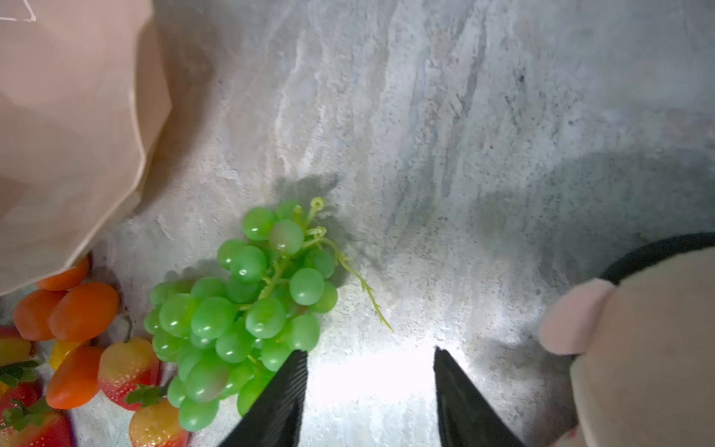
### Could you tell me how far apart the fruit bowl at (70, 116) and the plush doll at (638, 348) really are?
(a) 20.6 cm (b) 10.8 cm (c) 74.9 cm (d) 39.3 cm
d

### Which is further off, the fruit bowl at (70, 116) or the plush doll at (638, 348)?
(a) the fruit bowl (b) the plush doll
a

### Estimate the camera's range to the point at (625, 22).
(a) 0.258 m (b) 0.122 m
b

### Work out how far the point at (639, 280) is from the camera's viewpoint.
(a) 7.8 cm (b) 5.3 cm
a

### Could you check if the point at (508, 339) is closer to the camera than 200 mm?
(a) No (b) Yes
b

